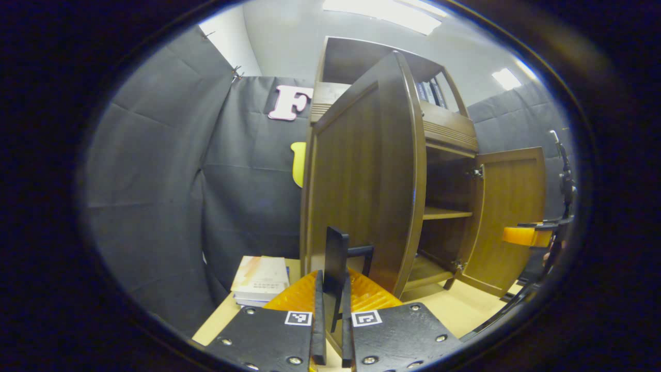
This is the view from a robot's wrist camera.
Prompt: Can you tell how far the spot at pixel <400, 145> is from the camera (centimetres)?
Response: 9.9

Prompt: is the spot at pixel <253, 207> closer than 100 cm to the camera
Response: Yes

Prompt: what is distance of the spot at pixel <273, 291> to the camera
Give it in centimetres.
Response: 19.9

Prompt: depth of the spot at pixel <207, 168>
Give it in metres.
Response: 0.459

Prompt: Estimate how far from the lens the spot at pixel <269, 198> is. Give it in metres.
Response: 0.498

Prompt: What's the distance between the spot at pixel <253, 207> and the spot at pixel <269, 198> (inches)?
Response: 2.6

